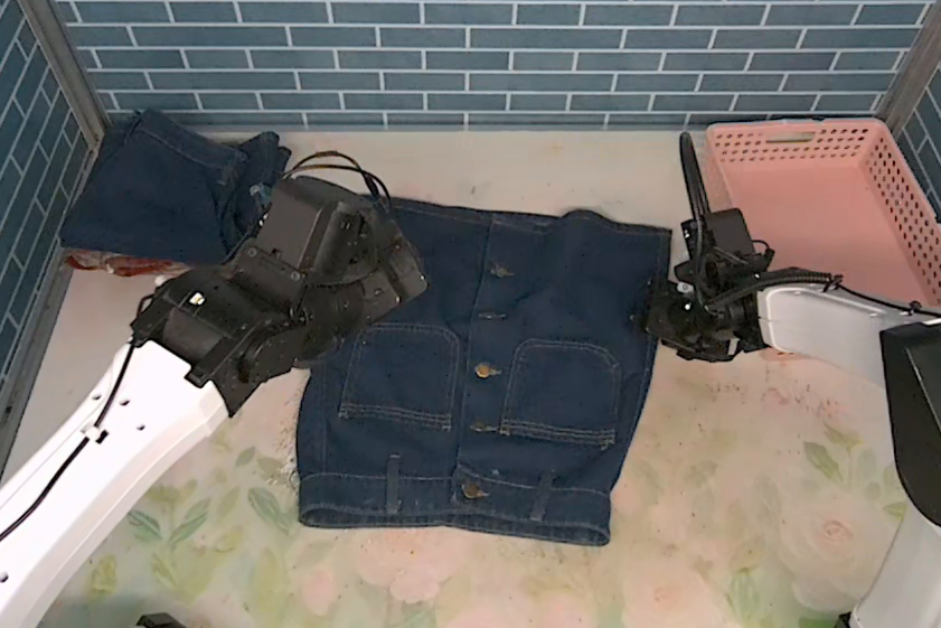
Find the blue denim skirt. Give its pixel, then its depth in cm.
(158, 189), 106.0 cm
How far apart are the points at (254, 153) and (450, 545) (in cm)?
57.8
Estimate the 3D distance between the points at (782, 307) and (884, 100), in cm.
70.3
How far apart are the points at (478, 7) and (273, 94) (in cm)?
34.7
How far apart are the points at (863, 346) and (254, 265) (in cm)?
44.1
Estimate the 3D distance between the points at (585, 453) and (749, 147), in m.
0.518
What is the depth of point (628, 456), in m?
0.919
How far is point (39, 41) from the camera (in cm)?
111.4
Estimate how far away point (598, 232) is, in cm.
109.6
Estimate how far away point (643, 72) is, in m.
1.199
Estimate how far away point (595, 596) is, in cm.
82.8
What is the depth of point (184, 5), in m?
1.110
